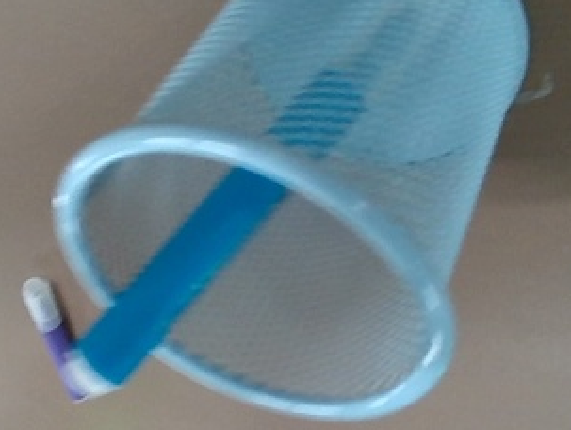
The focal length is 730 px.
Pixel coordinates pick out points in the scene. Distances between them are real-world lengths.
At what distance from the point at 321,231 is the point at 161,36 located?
0.287 feet

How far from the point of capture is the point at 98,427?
1.864ft

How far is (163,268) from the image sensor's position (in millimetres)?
159

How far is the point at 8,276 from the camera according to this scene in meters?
0.429

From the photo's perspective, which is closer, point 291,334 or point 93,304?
point 291,334

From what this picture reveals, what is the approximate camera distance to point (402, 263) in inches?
5.17

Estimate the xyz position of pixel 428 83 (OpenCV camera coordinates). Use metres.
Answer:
(0.029, -0.027, 0.161)

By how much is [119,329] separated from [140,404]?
1.171 feet

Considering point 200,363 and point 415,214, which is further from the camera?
point 200,363

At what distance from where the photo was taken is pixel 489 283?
272 mm

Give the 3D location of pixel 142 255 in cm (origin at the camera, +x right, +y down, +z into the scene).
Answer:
(-3.8, 1.1, 19.1)

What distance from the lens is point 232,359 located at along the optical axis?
19.8 centimetres

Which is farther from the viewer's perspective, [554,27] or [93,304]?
[93,304]

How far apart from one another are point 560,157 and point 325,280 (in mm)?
77

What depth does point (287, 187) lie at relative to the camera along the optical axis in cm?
16.3

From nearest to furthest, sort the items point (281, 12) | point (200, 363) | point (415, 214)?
point (415, 214)
point (281, 12)
point (200, 363)

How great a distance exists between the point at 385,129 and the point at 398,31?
0.102 feet

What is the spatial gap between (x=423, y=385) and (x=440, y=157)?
4.9 centimetres

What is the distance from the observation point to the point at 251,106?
14.1 centimetres

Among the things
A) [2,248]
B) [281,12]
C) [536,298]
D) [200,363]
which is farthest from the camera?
[2,248]

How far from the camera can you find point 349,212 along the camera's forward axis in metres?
0.128

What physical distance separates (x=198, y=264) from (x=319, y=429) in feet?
0.909

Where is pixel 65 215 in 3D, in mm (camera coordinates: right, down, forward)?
(-49, 0, 160)
